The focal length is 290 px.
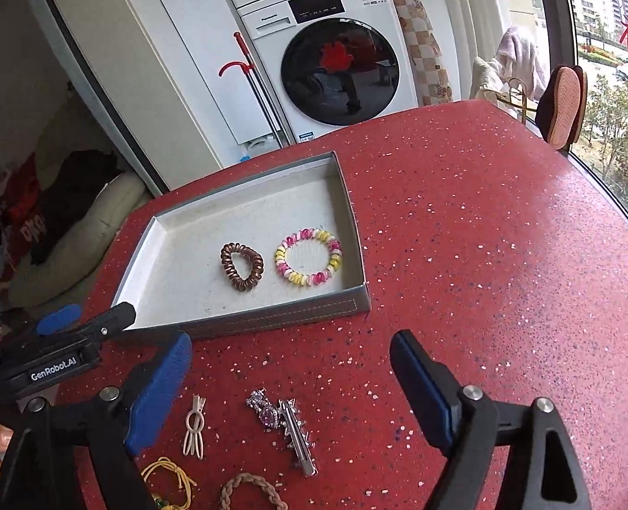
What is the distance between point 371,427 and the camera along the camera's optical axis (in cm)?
16.7

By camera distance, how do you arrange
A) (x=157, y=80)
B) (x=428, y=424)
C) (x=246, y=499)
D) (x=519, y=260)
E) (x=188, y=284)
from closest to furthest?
1. (x=428, y=424)
2. (x=246, y=499)
3. (x=519, y=260)
4. (x=188, y=284)
5. (x=157, y=80)

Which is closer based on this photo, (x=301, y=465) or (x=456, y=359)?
(x=301, y=465)

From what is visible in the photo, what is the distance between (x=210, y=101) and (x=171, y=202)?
2.760 ft

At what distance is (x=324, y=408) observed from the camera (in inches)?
7.32

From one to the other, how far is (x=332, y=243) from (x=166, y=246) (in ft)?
0.859

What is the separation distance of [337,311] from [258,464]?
0.135 metres

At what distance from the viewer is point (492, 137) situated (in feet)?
1.087

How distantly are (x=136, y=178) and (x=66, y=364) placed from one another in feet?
3.797

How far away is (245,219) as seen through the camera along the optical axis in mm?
363

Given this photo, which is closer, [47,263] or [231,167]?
[231,167]

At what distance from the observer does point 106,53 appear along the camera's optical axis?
60.8cm

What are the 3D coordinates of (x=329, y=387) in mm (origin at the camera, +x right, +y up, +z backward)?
(13, -97, -196)

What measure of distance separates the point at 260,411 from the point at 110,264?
0.419 meters

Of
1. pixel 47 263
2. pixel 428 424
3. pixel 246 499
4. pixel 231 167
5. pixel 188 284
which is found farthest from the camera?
pixel 47 263

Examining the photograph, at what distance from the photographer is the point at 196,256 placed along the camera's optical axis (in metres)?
0.344

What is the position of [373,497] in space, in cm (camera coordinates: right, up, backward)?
(4.2, -15.4, -13.2)

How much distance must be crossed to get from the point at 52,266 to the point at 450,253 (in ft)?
4.401

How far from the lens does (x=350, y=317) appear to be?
0.231m

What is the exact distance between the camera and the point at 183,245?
0.373m

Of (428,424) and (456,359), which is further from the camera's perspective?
(456,359)

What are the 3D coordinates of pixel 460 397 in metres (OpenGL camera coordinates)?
(0.045, -0.042, -0.071)

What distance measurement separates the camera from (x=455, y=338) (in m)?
0.190
